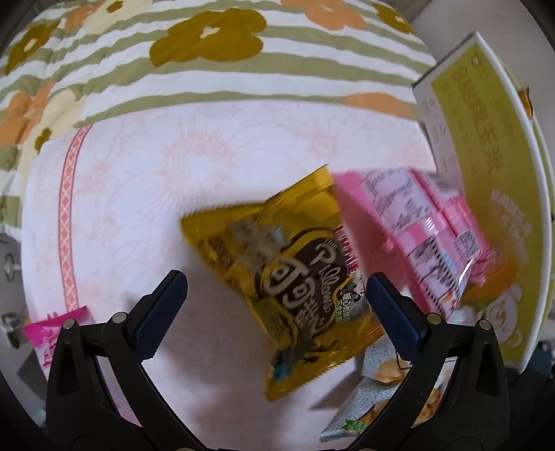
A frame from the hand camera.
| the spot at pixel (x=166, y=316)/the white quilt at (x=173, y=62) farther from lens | The white quilt at (x=173, y=62). |
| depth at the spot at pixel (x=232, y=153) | 136 millimeters. |
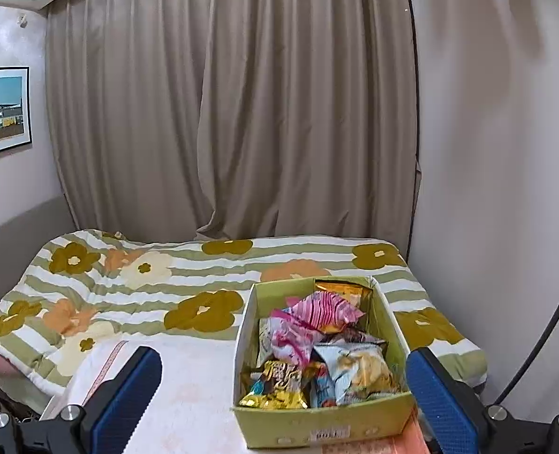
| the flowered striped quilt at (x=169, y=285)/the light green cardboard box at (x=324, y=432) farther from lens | The flowered striped quilt. |
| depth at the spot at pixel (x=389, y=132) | 1426 millimeters. |
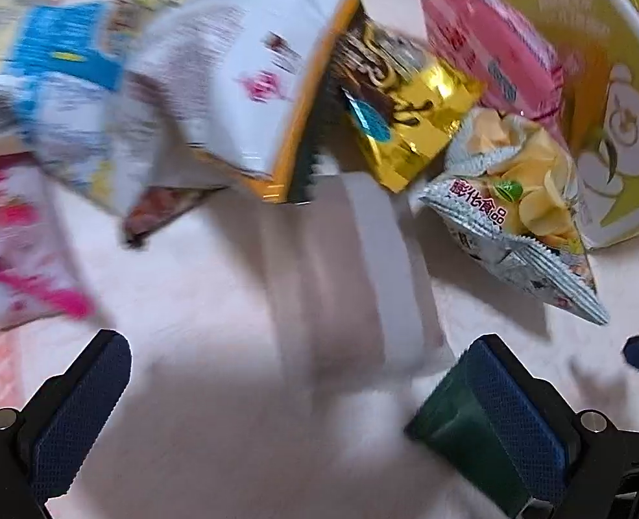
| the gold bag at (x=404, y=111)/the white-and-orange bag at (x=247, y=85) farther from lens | The gold bag. |
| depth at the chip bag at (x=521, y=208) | 141 millimeters. |
